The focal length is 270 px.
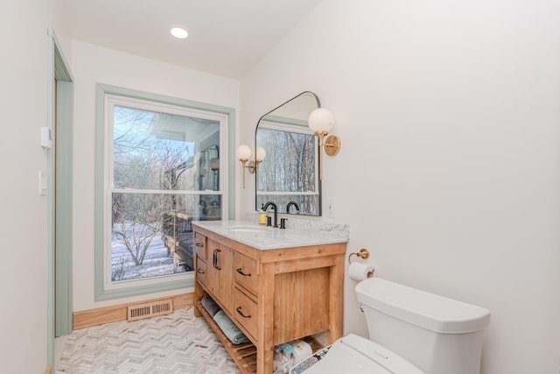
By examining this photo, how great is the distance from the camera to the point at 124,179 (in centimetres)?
262

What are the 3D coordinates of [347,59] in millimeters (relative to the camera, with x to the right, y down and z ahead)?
(418, -788, 1685)

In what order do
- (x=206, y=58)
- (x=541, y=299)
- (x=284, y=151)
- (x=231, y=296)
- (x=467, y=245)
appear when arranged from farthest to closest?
1. (x=206, y=58)
2. (x=284, y=151)
3. (x=231, y=296)
4. (x=467, y=245)
5. (x=541, y=299)

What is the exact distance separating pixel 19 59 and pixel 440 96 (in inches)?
71.8

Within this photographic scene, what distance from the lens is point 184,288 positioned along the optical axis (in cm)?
281

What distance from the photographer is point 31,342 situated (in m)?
1.31

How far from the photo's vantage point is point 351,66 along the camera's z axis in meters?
1.66

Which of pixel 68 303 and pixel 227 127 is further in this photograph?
pixel 227 127

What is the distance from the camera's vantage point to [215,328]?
2.09 meters

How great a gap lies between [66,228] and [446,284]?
273cm

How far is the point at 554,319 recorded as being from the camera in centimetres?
86

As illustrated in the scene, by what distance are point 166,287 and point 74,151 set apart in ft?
4.94

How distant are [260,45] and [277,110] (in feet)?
2.09

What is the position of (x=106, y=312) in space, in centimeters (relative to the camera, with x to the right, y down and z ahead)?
(-155, 111, 243)

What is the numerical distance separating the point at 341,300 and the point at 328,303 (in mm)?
82

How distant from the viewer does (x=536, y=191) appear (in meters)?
0.91

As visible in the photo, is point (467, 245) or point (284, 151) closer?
point (467, 245)

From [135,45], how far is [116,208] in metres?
1.50

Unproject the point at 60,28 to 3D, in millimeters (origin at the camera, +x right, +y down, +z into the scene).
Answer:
(-1575, -1138, 1964)

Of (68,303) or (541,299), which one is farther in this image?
(68,303)

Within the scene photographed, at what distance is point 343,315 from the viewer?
5.42 ft

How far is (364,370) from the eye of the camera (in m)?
0.96

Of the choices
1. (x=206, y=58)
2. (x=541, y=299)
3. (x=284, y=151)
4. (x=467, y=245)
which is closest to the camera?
(x=541, y=299)
